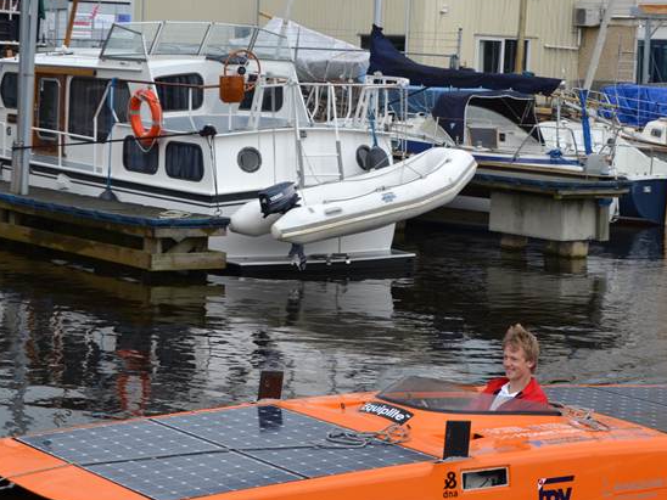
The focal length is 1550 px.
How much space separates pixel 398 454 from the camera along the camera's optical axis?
9.78m

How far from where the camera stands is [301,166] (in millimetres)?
21792

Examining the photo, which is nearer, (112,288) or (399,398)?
(399,398)

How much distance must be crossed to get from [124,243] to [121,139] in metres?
2.82

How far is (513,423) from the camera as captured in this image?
10503 mm

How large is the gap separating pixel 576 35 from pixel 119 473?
38204 millimetres

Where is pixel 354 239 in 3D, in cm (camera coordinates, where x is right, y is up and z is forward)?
(30, 16, 2210)

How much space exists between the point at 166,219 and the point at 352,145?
412cm

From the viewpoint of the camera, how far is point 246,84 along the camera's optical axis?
2256cm

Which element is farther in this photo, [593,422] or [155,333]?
[155,333]

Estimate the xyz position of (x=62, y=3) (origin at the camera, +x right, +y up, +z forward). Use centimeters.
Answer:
(-888, 810, 5080)

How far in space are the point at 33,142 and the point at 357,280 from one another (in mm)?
6205

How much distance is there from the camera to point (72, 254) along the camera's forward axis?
69.7 ft

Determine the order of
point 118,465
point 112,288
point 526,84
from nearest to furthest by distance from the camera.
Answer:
point 118,465 < point 112,288 < point 526,84

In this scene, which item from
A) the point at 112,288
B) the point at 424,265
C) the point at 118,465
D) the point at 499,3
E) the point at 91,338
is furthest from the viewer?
the point at 499,3

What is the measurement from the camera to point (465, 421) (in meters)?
9.66

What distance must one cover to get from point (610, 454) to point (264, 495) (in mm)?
2679

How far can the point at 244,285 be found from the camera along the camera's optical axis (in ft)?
67.1

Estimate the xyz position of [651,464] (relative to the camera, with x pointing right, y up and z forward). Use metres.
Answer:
(2.18, -1.47, 10.57)

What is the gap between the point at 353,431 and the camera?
1030 cm

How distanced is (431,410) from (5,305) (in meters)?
8.36

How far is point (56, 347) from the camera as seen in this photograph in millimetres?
15508

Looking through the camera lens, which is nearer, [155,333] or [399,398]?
[399,398]
